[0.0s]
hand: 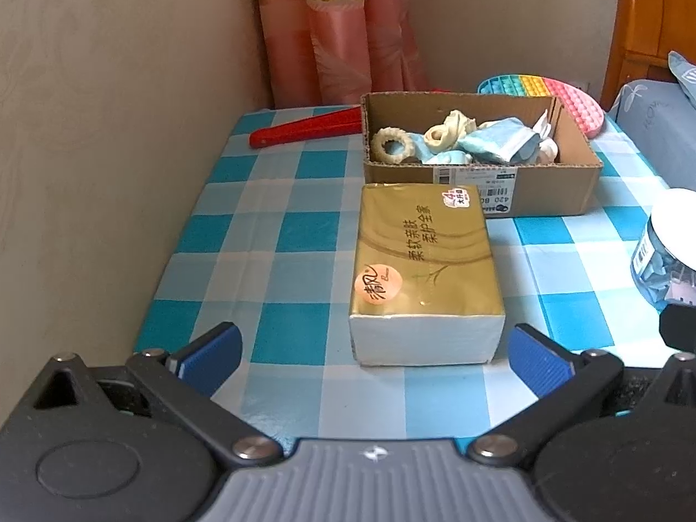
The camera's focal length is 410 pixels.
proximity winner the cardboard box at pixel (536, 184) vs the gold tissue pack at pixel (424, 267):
gold tissue pack
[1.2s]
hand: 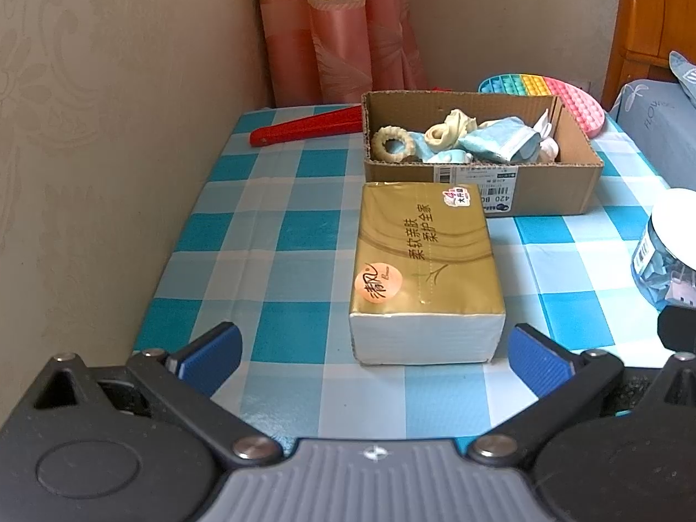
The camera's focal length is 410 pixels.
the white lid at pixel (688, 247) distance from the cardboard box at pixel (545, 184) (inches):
5.7
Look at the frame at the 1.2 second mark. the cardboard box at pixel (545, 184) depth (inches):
13.7
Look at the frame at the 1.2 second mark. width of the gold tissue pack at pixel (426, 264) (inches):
3.6
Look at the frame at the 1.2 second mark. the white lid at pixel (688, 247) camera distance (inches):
9.6
